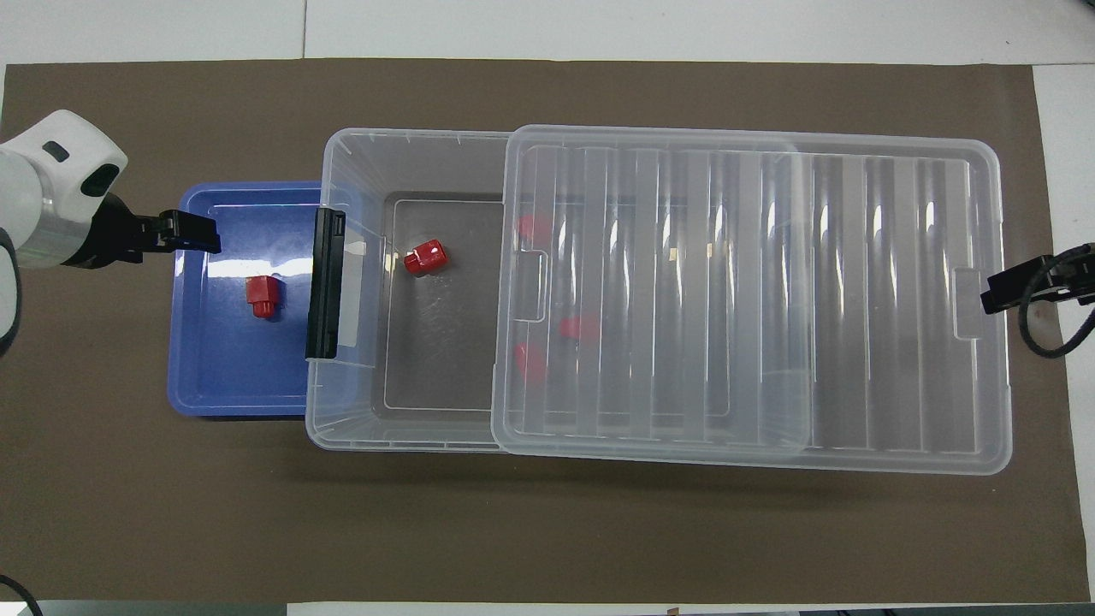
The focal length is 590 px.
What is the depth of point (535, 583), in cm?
81.3
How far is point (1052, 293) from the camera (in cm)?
49.3
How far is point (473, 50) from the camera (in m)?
0.904
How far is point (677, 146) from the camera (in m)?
0.704
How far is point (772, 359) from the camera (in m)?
0.675
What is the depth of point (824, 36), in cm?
91.0
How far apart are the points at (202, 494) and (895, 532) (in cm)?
96.9
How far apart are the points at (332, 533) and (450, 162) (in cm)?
55.9
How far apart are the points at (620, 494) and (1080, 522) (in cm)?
63.7
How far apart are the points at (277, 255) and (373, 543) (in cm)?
43.6
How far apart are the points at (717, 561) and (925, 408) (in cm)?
34.3
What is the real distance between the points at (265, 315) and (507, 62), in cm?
51.8
